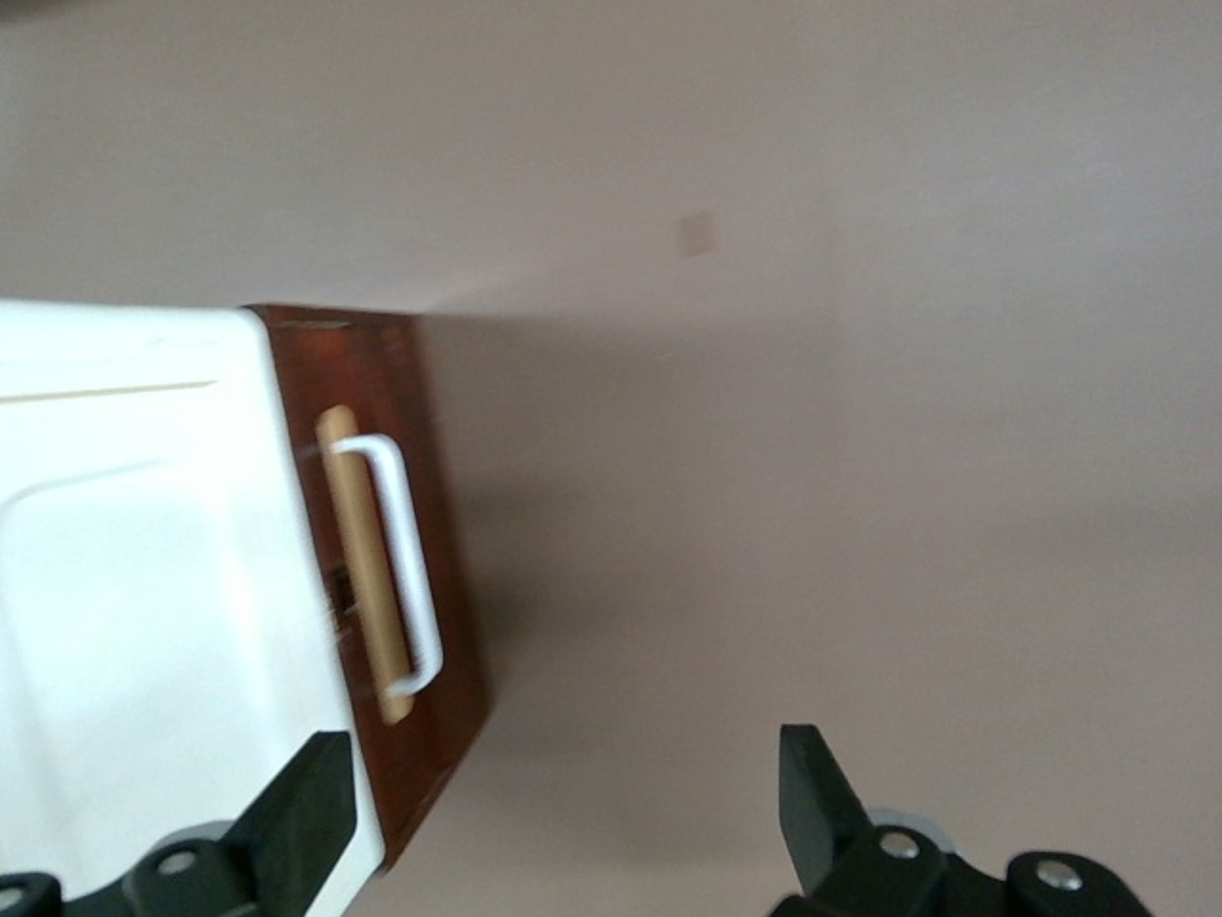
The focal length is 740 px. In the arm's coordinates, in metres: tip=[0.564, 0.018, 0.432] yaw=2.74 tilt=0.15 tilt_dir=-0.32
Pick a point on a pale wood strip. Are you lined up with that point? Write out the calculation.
Pale wood strip: at (365, 566)
Spot straight below the gripper: (678, 439)
Offset right in the picture ≈ -0.187 m
Offset up in the picture ≈ -0.061 m
Picture right, in the arm's axes = (cos(yaw), sin(yaw)) = (cos(2.74), sin(2.74)) = (-0.920, 0.391)
Picture up, in the arm's axes = (-sin(yaw), cos(yaw)) = (-0.391, -0.920)
Move = offset right × picture right + offset up × picture up = -0.187 × (-0.920, 0.391) + (-0.061) × (-0.391, -0.920) = (0.196, -0.017) m
New position = tip + move = (0.564, 0.018) + (0.196, -0.017) = (0.760, 0.001) m
Distance to move = √(0.196² + (-0.017)²) = 0.197 m
Lined up (within 0.02 m)? 0.197 ≥ 0.02, so no
